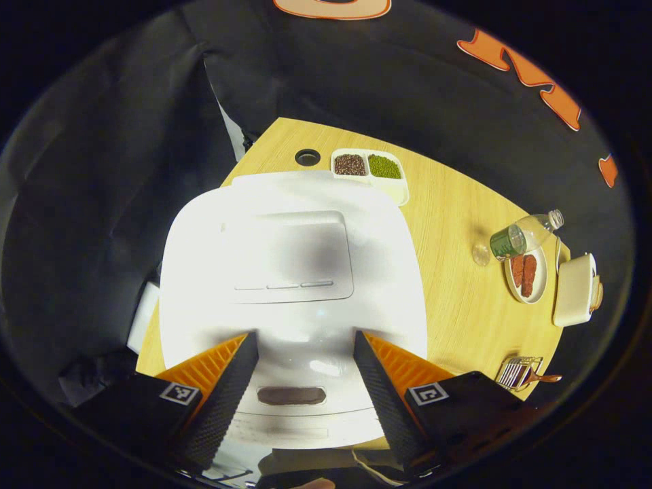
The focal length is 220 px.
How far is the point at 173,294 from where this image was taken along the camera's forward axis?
14.6cm

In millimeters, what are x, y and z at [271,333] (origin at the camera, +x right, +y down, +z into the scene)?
(-40, 76, 146)

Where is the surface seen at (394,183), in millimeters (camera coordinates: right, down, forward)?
(148, -147, 429)

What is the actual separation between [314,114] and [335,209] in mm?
607

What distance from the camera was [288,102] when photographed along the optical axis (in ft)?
1.899

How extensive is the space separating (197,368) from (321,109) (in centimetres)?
73.8

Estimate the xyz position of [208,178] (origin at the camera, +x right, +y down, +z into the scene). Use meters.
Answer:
(-0.557, -0.369, 0.891)

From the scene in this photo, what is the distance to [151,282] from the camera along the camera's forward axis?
2.389 ft

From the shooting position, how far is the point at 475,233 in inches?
15.91

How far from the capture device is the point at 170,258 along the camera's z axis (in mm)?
157

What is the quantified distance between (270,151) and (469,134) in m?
0.502

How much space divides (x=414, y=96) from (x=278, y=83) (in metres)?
0.448

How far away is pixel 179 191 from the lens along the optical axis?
0.717 m

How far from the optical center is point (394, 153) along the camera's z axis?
47.8 cm

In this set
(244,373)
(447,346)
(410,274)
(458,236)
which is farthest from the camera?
(458,236)

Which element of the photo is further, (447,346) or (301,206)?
(447,346)

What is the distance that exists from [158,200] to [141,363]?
639 millimetres

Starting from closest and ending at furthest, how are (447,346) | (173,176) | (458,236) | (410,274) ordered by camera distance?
(410,274) → (447,346) → (458,236) → (173,176)

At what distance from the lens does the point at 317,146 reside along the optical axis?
47.1 cm

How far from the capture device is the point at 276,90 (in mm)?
554

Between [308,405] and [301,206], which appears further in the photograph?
[301,206]

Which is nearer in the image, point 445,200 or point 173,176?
point 445,200

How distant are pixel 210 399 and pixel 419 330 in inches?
6.17
